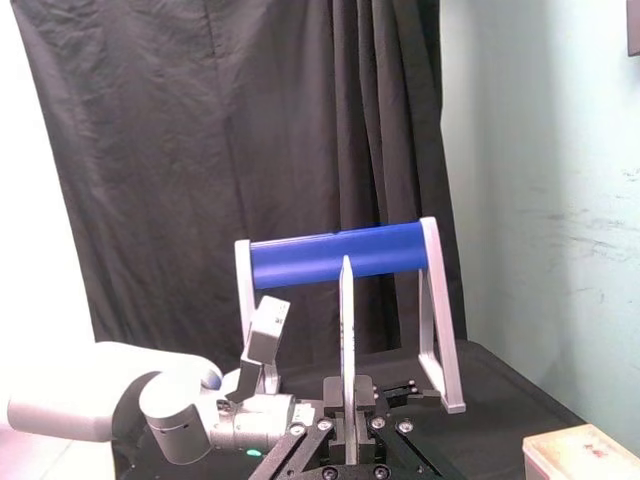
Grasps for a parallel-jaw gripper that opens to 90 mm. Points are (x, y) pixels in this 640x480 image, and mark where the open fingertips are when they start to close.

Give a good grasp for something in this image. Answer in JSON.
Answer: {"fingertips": [[371, 414], [452, 409]]}

